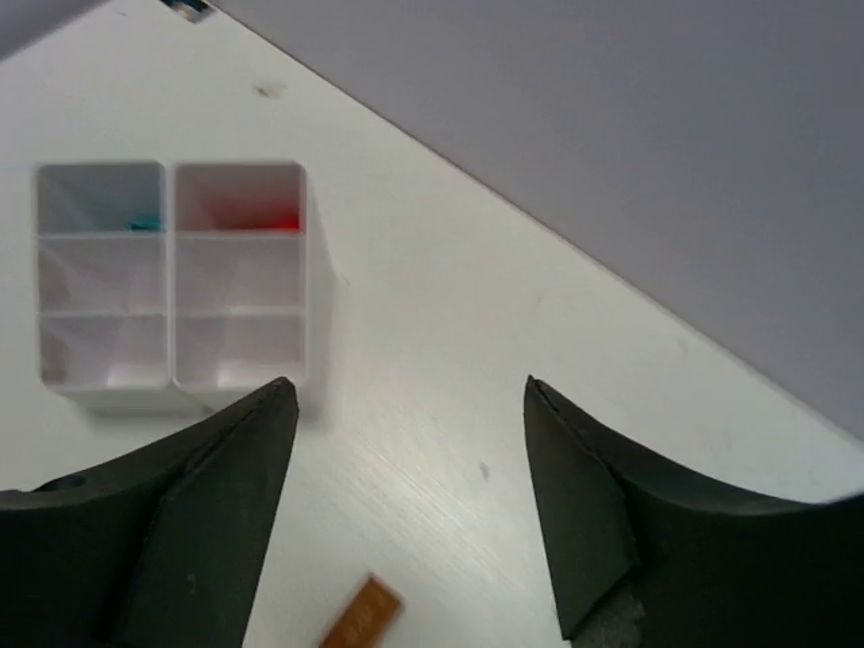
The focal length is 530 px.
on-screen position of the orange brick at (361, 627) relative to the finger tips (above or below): below
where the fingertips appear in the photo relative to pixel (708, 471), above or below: above
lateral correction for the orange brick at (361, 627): 0.043 meters to the left
